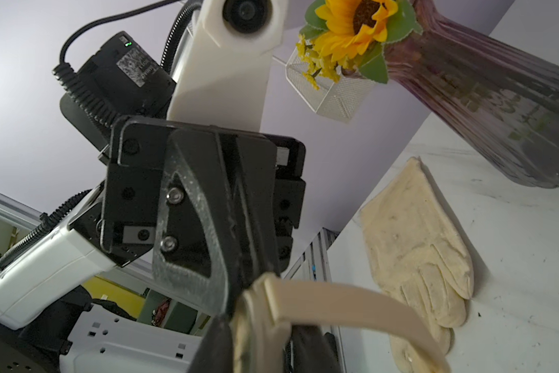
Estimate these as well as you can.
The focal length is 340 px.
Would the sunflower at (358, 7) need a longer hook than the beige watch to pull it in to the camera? Yes.
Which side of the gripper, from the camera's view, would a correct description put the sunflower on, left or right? Right.
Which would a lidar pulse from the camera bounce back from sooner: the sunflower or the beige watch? The beige watch.
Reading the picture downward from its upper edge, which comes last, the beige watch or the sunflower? The beige watch.
